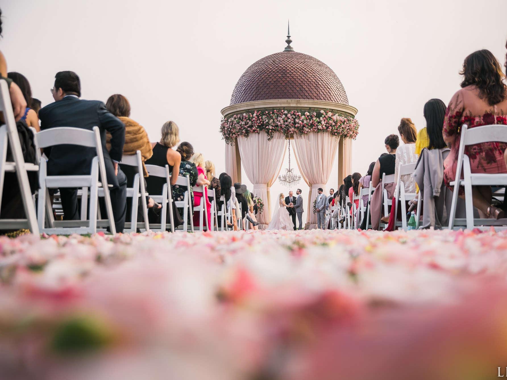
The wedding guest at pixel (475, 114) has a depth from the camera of 4.16 m.
